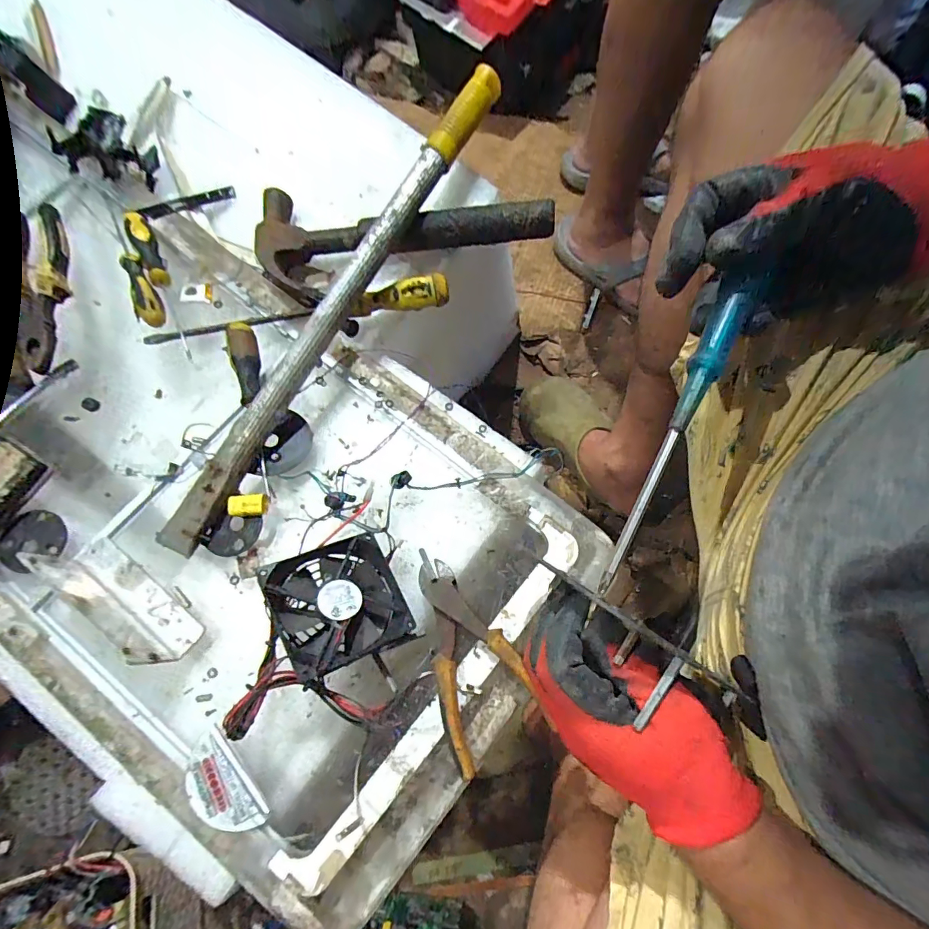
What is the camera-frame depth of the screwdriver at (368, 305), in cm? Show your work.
Edge pixels: (149, 345), (446, 280)
Actual size parallel to the image plane ~ 30.0 cm
Size in the image = sqrt((446 - 149)**2 + (345 - 280)**2) = 304 px
Focal length ~ 450 px
Depth = focal length * actual size / size in the image = 450 * 30.0 / 304 = 44.4 cm
